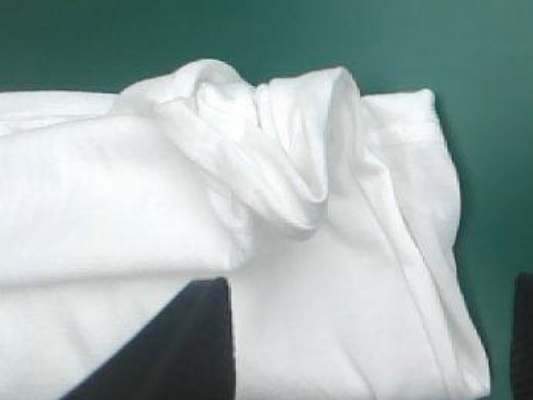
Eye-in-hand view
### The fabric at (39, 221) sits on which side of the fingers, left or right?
Left, that's it.

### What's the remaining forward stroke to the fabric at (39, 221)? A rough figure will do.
About 5 inches along the axis.

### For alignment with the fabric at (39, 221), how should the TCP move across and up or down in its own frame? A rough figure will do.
Go 4 inches left and 2 inches down.

